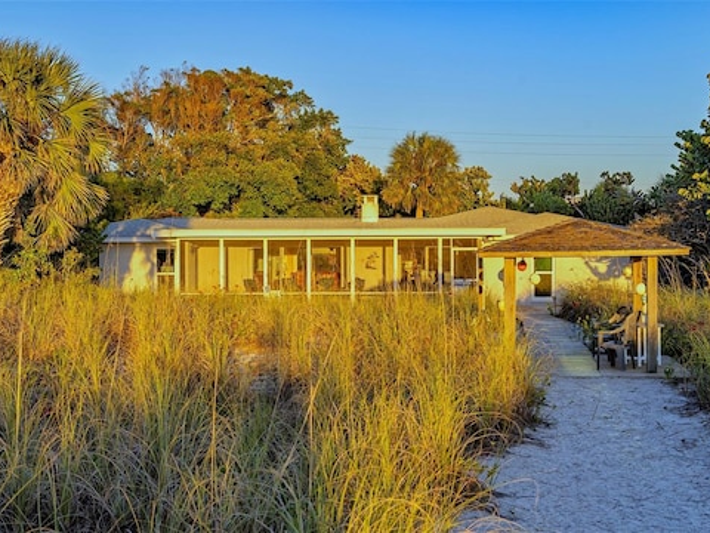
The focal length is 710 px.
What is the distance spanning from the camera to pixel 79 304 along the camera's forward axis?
31.5 feet

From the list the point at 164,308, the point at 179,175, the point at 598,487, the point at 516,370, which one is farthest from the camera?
the point at 179,175

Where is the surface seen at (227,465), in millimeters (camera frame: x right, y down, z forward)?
(-706, 1100, 3930)

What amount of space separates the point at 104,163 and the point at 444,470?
12815 millimetres

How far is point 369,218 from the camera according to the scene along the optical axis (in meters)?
23.4

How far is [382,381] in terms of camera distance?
6.47 meters

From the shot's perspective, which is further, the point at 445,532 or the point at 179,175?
the point at 179,175

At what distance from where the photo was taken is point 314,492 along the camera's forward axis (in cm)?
406

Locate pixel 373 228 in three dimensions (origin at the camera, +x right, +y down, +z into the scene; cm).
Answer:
(52, -105, 1963)

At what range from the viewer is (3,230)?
14.2 m

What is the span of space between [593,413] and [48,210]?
1166 centimetres

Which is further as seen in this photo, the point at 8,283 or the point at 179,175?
the point at 179,175

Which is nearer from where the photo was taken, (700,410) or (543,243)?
(700,410)

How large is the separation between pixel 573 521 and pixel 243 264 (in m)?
19.5

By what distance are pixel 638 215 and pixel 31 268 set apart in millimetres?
24201

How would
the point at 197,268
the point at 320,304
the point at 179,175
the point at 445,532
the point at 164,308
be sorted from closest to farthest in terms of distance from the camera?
1. the point at 445,532
2. the point at 164,308
3. the point at 320,304
4. the point at 197,268
5. the point at 179,175

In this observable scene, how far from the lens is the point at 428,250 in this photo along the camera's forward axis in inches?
879

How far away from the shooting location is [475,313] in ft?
42.0

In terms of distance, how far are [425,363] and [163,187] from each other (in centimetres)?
2812

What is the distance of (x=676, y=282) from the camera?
14.2 metres

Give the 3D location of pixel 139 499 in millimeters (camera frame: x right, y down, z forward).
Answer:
(-1211, 1311, 4013)

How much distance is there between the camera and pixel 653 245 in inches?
392

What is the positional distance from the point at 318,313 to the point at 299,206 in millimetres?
22751
